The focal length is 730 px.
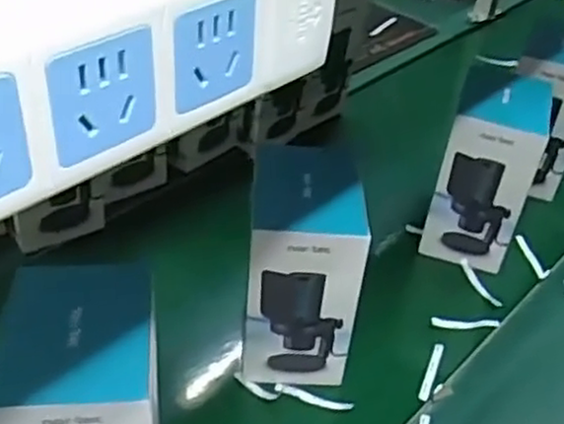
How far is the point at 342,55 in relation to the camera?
3.850ft

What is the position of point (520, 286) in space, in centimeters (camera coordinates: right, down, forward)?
(33.2, 10.4, 100.4)

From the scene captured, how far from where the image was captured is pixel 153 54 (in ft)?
0.687

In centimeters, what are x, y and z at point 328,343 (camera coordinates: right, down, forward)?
(5.1, 14.4, 79.7)

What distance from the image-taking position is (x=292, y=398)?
81.8 cm

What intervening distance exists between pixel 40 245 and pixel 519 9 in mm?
1295

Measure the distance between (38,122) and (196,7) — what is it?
5.7 cm

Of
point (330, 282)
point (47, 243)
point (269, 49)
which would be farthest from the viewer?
point (47, 243)

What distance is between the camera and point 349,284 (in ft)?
2.431

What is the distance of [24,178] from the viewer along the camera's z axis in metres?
0.196

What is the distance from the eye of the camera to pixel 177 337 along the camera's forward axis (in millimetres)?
1234

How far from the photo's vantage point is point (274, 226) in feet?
2.322

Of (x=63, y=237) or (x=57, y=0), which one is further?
(x=63, y=237)

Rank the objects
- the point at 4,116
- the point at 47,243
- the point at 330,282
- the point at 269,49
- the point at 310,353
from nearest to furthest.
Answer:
1. the point at 4,116
2. the point at 269,49
3. the point at 330,282
4. the point at 310,353
5. the point at 47,243

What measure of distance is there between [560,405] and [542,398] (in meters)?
0.021

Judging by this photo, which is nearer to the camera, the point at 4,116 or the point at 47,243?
the point at 4,116

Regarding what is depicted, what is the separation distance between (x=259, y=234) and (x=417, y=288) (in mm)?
404

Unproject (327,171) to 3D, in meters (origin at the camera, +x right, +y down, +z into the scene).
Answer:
(0.049, -0.043, 0.773)

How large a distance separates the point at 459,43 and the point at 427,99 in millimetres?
161

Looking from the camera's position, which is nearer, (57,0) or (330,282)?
(57,0)

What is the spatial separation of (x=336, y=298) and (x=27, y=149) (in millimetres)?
581

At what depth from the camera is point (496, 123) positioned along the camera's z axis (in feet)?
2.878

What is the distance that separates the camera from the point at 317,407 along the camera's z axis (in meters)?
0.821
